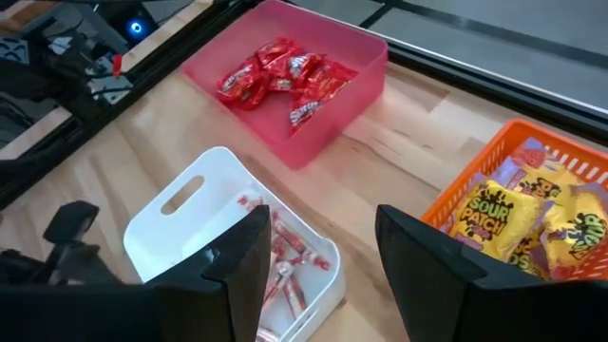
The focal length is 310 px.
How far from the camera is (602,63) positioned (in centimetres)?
125.3

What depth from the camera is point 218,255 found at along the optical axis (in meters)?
0.069

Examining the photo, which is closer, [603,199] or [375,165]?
[603,199]

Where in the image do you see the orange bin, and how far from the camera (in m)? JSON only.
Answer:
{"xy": [456, 194], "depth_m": 0.257}

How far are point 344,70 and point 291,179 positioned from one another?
17.1 centimetres

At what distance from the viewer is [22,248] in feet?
1.512

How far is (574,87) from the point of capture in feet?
4.064

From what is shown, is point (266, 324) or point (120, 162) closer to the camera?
point (266, 324)

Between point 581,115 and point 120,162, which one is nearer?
point 581,115

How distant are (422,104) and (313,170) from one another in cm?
15.5

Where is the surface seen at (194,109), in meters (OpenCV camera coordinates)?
(-0.178, -0.098, 0.509)

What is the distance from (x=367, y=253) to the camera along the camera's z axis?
0.997 ft

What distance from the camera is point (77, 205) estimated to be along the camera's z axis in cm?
31.0

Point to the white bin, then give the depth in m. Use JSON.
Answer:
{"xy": [180, 218], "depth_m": 0.347}

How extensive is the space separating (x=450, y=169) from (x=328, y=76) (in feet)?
0.668

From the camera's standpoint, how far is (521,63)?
1378mm

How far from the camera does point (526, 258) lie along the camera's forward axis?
0.226 meters

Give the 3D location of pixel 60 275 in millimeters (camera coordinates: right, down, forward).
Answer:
(-230, 102, 290)

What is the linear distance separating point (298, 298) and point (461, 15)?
1.862 meters
